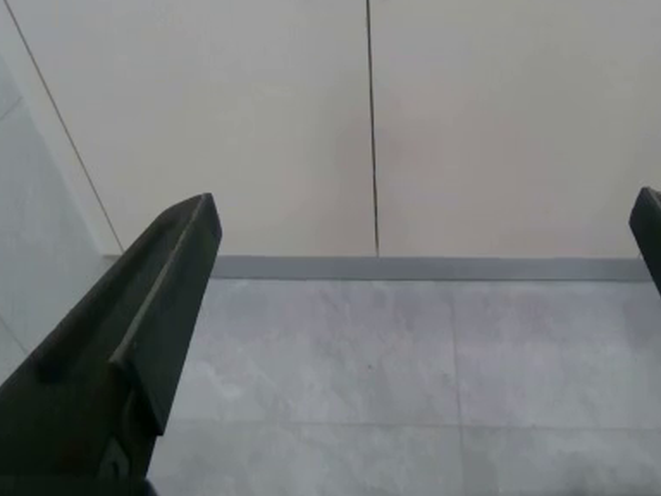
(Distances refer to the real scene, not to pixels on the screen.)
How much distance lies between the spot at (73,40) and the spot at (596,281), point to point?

Around 90.1 cm.

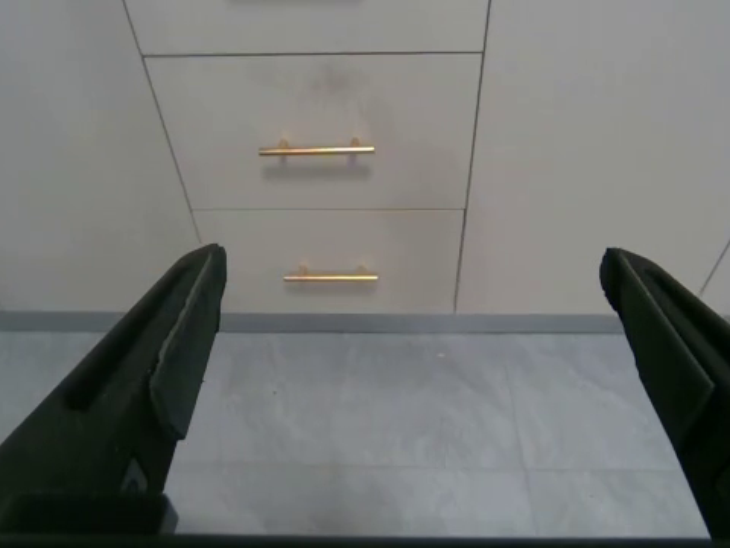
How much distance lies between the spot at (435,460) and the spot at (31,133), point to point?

Around 78.0 cm.

